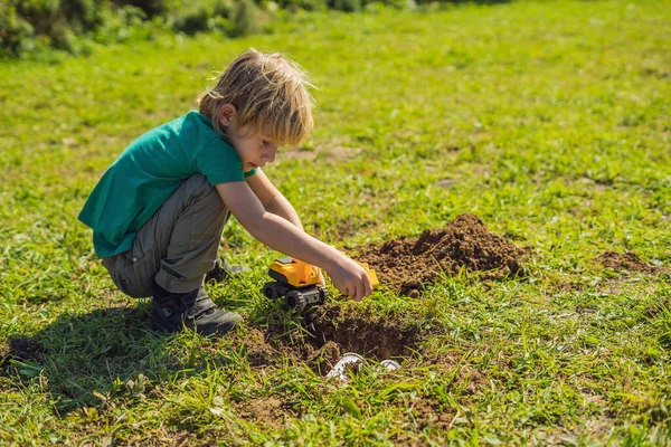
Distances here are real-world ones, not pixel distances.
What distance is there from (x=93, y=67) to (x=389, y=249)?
6302 mm

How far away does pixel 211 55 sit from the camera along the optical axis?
30.0 feet

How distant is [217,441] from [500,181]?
3.09 m

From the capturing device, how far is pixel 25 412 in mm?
2596

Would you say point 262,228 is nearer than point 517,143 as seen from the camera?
Yes

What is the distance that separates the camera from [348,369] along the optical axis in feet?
9.18

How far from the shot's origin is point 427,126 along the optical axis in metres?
6.02

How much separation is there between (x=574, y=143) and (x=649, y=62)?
11.5ft

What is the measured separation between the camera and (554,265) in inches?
140

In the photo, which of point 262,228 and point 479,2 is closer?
point 262,228

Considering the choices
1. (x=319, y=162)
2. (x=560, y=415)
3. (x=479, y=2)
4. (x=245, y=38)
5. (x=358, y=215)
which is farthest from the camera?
(x=479, y=2)

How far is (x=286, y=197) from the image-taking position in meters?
4.68

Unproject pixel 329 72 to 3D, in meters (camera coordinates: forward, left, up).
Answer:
(8.30, 0.08, 1.89)

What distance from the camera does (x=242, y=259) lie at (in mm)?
3865

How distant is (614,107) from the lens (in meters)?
6.34

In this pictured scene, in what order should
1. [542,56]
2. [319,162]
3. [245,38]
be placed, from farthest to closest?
1. [245,38]
2. [542,56]
3. [319,162]

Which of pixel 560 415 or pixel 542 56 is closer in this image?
pixel 560 415

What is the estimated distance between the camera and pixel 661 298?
9.99 ft

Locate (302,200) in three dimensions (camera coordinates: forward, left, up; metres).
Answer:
(4.64, 0.23, 0.16)

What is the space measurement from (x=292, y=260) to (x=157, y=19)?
8661 millimetres

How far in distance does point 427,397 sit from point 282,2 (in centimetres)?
1076

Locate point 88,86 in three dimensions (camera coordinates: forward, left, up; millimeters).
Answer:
(7699, 2847, 1582)

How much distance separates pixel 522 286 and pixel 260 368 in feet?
4.54
